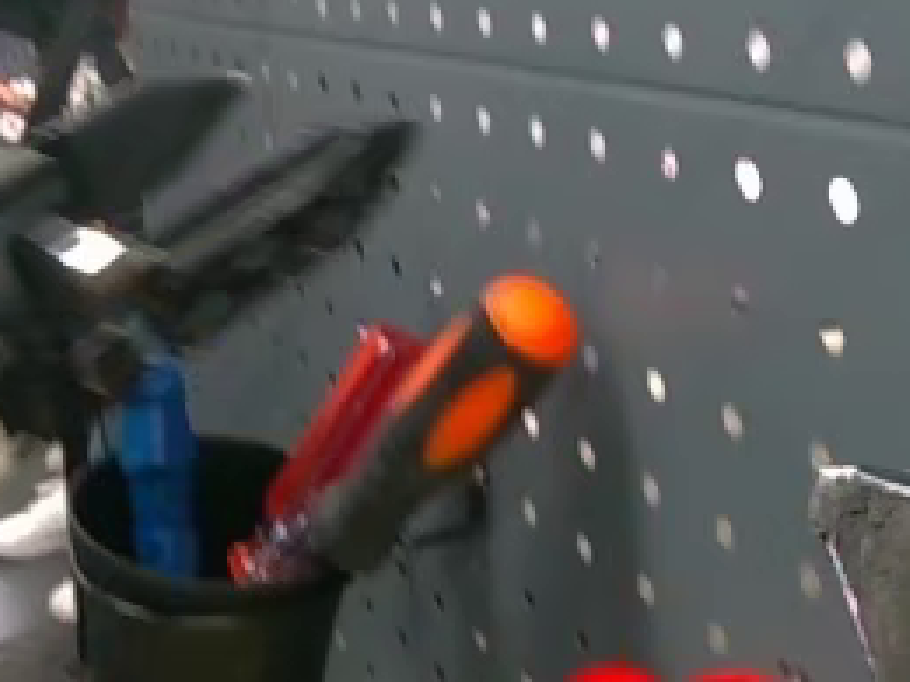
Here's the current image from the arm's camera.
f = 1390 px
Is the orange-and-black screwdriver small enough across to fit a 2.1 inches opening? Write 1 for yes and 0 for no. 1
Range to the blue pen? The blue pen sits about 14.0 inches away.
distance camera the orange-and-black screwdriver That's 12.2 inches.
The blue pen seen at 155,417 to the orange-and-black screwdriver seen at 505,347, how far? Straight line: 3.8 inches.
